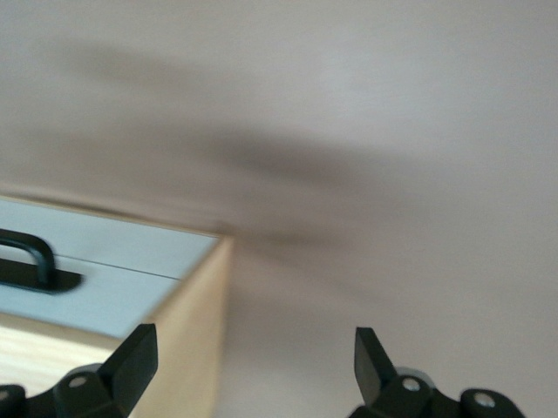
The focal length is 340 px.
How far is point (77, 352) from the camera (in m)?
0.194
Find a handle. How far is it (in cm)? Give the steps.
Location: (28, 243)
Edge pixels: (12, 231), (56, 281)
Apparent size = √((56 - 12)² + (281 - 231)²) = 67 px
Actual size ≈ 4.7 cm
Depth = focal length × actual size / apparent size = 340 × 4.7 / 67 = 23.9 cm
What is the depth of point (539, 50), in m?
0.297
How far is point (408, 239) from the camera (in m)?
0.360
